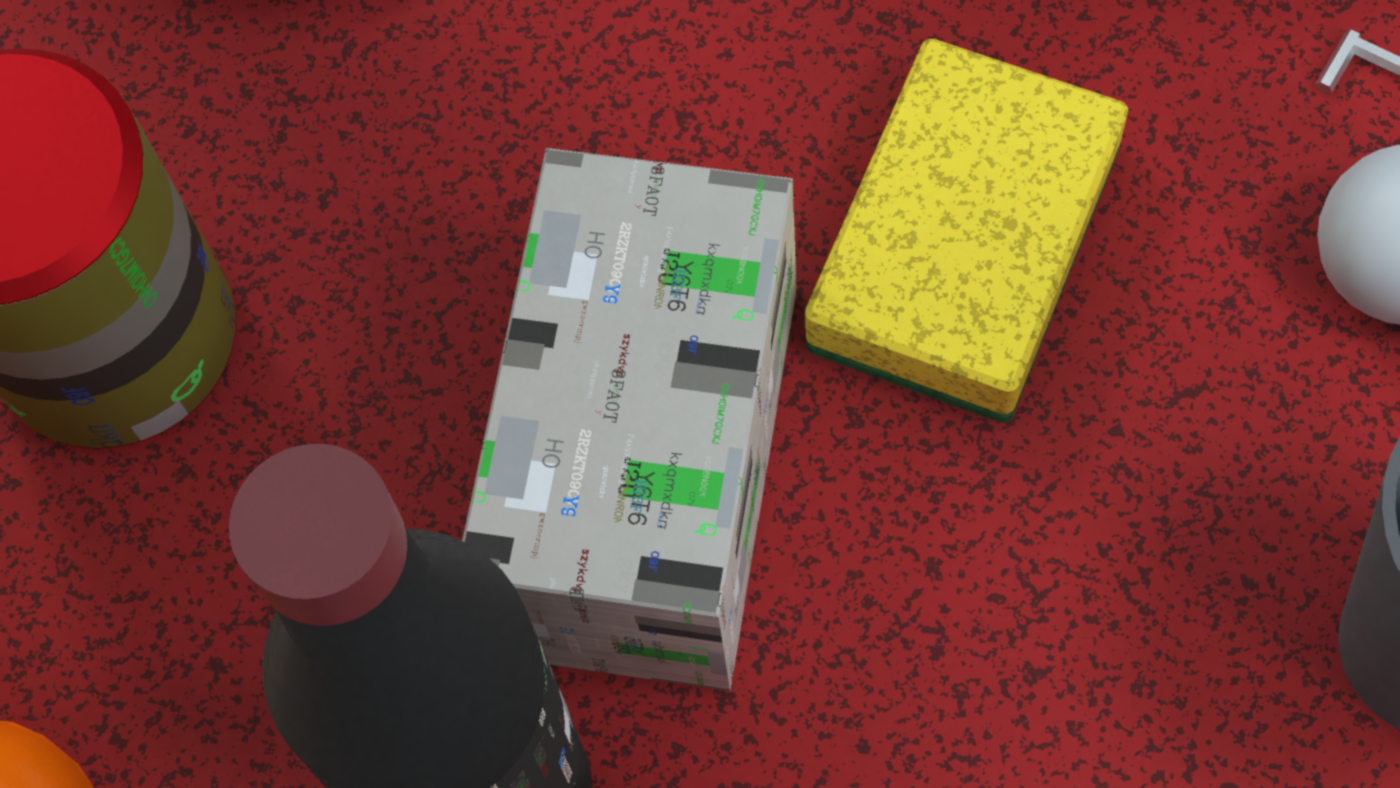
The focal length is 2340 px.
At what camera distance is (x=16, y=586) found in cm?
67.2

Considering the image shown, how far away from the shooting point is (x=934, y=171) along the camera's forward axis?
67.6 cm

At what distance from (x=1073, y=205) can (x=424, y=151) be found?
0.20 m

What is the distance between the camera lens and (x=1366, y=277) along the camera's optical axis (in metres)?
0.65

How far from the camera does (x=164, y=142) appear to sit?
2.375ft

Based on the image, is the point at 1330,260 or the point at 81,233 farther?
the point at 1330,260

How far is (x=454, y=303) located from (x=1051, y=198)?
17.9 centimetres

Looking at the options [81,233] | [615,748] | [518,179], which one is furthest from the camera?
[518,179]

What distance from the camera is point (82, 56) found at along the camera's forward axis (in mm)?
737

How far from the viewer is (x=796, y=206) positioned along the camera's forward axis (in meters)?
0.70

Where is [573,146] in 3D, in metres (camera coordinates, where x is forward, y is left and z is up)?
(0.716, 0.039, 0.076)

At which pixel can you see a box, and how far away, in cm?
(638, 411), 60.3 cm

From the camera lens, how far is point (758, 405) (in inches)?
24.23

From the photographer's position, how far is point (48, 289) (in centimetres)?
58.8

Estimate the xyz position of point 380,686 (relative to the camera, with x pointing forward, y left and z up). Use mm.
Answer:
(473, 65, -59)

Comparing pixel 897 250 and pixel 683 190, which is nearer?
pixel 683 190

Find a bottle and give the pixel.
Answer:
(393, 639)

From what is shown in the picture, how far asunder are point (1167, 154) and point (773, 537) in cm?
16.9

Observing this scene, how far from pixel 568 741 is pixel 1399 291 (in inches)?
10.27
